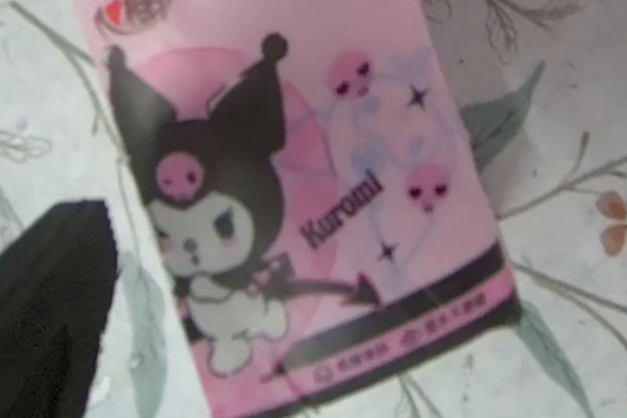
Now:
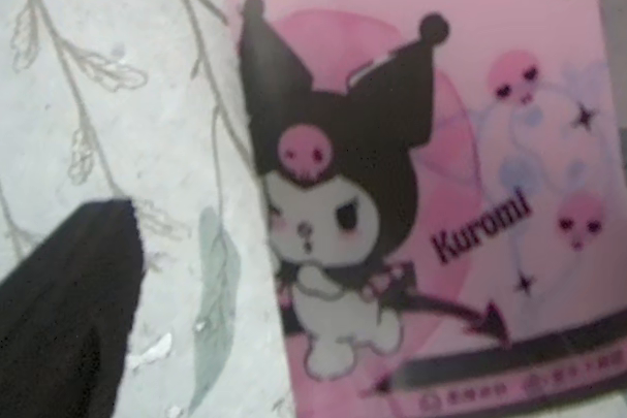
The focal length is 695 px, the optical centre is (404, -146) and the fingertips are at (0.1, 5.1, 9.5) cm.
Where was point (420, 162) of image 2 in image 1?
[280, 164]
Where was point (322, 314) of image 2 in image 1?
[216, 317]
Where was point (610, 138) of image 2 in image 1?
[446, 111]
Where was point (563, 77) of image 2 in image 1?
[393, 67]
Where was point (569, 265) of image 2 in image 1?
[424, 227]
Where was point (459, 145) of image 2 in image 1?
[311, 142]
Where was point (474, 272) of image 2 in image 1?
[342, 251]
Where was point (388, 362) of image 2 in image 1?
[280, 347]
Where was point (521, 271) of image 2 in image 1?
[382, 241]
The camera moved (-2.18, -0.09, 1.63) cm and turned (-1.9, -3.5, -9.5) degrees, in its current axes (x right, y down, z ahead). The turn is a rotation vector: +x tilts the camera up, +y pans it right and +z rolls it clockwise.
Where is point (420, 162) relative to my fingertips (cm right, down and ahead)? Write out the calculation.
In image 1: (280, 164)
Lens distortion: small
With the camera's turn undone = (280, 164) rotated by (1.9, 3.5, 9.5) degrees = (278, 113)
Parallax in x = 278 − 420 = -142 px
Pixels from centre = 278 − 404 = -126 px
Depth = (focal length × move right − pixels from centre × move ahead) ÷ parallax = (695 × (-2.18) − (-126) × 1.63) ÷ (-142) = (-1515.1 − (-205.38)) ÷ (-142) = -1309.72 ÷ (-142) = 9.2 cm
Right of the camera ≈ 0.2 cm
Down from the camera ≈ 3.8 cm
From the fingertips = (right, down, depth) − fingertips = (0.2, 3.8, 9.2) − (0.1, 5.1, 9.5) = (0.1, -1.3, -0.3) cm
Would closing now pinch that exact spot? maybe
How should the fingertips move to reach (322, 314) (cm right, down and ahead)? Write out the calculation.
In image 1: (216, 317)
Lens distortion: small
With the camera's turn undone = (216, 317) rotated by (1.9, 3.5, 9.5) degrees = (195, 245)
Parallax in x = 195 − 322 = -127 px
Pixels from centre = 195 − 404 = -209 px
Depth = (focal length × move right − pixels from centre × move ahead) ÷ parallax = (695 × (-2.18) − (-209) × 1.63) ÷ (-127) = (-1515.1 − (-340.67)) ÷ (-127) = -1174.43 ÷ (-127) = 9.2 cm
Right of the camera ≈ -1.1 cm
Down from the camera ≈ 5.7 cm
From the fingertips = (right, down, depth) − fingertips = (-1.1, 5.7, 9.2) − (0.1, 5.1, 9.5) = (-1.2, 0.6, -0.3) cm
Would closing now pinch that exact spot? yes
